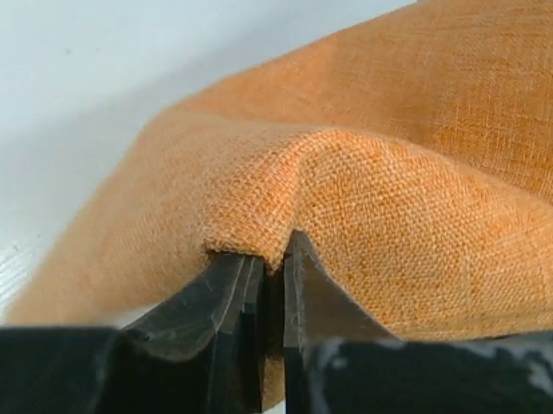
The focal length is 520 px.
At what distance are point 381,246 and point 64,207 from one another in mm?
392

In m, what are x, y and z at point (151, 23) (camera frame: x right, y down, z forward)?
(-0.137, -0.202, 0.568)

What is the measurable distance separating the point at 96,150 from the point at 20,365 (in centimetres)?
50.3

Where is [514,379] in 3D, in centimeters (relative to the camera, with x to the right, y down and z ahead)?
(1.5, 1.1, 3.2)

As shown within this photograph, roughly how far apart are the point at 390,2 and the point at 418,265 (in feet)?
2.244

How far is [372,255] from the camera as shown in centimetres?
16.0

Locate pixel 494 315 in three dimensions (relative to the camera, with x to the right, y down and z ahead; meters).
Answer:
(0.075, 0.037, 0.179)

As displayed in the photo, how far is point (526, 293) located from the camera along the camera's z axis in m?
0.177

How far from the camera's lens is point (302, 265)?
0.110 m

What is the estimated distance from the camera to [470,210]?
0.169 m

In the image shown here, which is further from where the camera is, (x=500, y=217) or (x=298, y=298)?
(x=500, y=217)

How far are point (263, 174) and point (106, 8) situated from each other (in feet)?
1.617

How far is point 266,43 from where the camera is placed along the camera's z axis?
633 millimetres

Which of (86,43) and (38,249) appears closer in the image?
(38,249)

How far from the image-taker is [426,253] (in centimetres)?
16.3

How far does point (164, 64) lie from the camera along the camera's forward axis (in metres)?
0.563

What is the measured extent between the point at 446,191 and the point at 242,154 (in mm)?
69

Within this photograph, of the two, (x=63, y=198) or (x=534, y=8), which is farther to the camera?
(x=63, y=198)

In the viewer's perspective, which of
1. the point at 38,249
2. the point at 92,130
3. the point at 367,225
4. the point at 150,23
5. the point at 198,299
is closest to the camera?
the point at 198,299

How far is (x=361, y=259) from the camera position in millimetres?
160

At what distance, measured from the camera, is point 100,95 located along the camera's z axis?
522 millimetres

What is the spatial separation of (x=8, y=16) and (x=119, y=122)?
14.4 cm

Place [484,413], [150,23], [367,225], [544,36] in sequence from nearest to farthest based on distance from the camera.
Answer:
[484,413]
[367,225]
[544,36]
[150,23]
